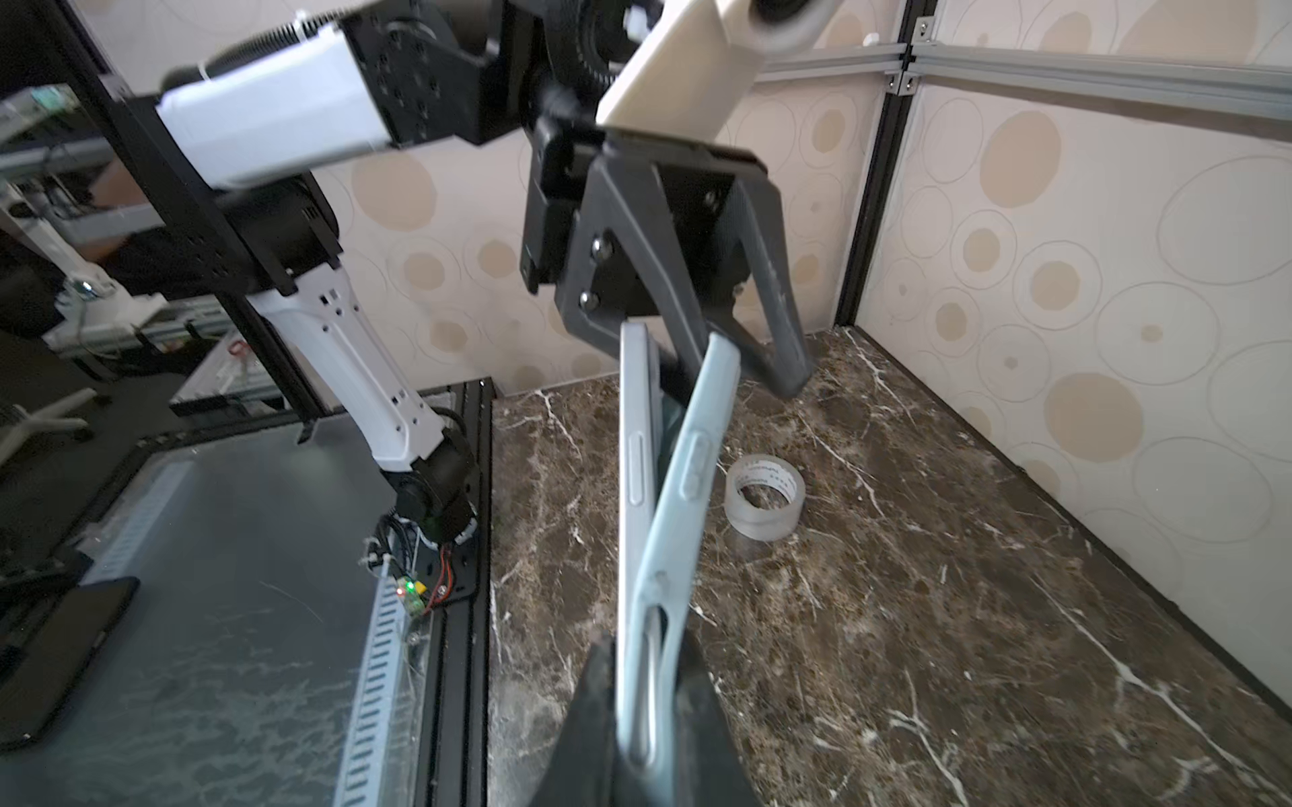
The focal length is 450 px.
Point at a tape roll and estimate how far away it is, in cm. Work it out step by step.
Pixel: (760, 469)
Opposite edges: (760, 540), (768, 455)
Size in the image = sqrt((768 - 760)^2 + (540 - 455)^2) = 85 px
Actual size ≈ 10.5 cm
Depth = focal length * actual size / size in the image = 450 * 10.5 / 85 = 55.6 cm
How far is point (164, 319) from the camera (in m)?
1.02
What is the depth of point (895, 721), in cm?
41.8
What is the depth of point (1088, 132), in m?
0.50
